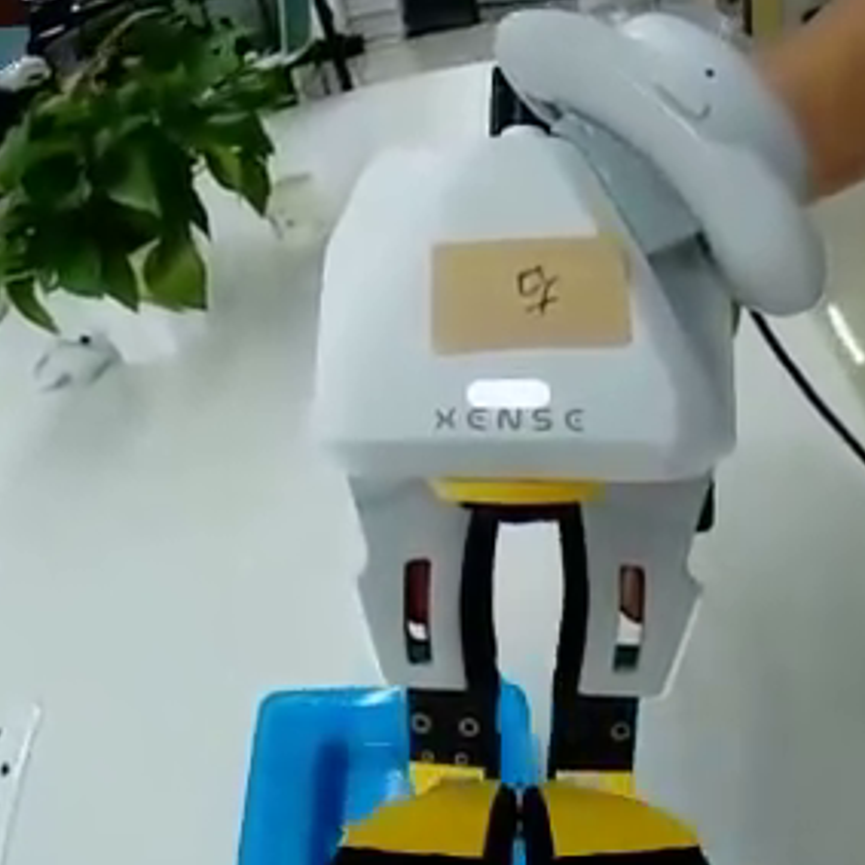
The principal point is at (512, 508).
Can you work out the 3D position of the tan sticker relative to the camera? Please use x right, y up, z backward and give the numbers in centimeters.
(-0.1, 2.6, -8.2)

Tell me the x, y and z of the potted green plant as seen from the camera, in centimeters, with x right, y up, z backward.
(-35.7, 23.5, -40.9)

